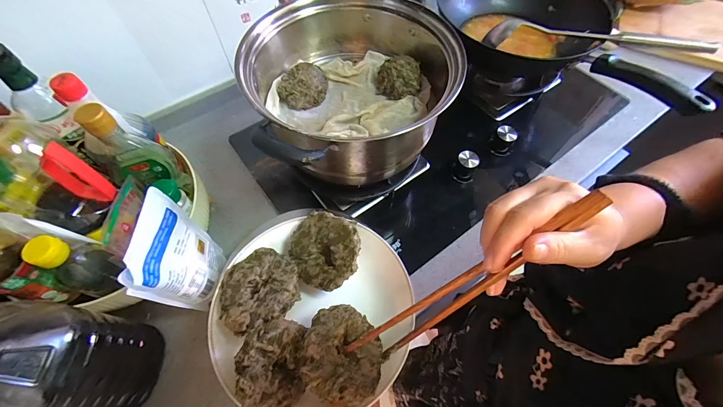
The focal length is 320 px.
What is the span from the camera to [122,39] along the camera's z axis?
53.4 cm

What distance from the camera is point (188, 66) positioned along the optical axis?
62.0cm

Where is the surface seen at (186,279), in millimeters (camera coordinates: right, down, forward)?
(-223, 96, 405)

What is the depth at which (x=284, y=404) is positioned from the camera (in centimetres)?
27.9

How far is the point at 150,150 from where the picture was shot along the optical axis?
0.418 m

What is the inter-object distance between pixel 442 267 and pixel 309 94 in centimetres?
34.9

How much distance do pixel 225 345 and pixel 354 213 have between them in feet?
1.013

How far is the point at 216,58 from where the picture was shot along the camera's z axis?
2.102 ft

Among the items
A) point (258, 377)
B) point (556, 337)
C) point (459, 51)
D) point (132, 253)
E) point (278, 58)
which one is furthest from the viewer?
point (278, 58)

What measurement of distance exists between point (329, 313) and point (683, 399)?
244 mm

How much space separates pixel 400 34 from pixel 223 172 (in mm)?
413

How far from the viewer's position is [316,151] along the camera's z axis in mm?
354

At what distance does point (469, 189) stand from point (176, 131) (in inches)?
24.25

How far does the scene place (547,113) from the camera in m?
0.817

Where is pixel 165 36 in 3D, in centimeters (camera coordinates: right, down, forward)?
(-34.7, -29.6, 56.6)

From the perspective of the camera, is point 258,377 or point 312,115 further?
point 312,115

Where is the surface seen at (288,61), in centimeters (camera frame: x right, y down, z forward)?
(-12.7, -24.7, 55.5)

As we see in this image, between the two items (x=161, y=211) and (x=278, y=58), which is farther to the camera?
(x=278, y=58)

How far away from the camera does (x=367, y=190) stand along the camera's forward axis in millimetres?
527

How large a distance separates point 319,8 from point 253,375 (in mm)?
510

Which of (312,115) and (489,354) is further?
(312,115)

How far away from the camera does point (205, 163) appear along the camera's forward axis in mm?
642

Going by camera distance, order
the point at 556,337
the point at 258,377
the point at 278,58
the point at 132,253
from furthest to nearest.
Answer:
the point at 278,58
the point at 132,253
the point at 556,337
the point at 258,377
